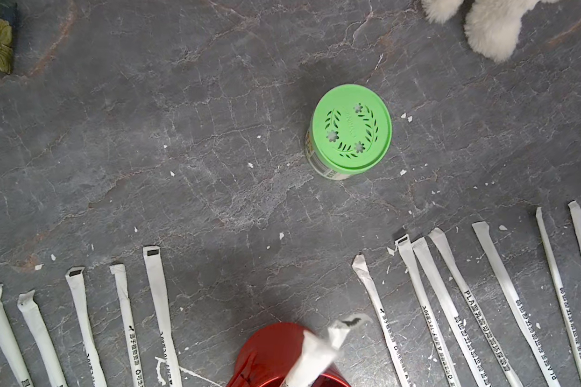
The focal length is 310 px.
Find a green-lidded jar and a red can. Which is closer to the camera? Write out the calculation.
Green-lidded jar: at (350, 131), depth ≈ 25.9 cm
Red can: at (268, 355), depth ≈ 22.4 cm
Depths: 22.4 < 25.9
Closer to the camera: red can
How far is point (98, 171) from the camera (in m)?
0.282
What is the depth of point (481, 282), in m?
0.324
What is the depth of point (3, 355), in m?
0.271
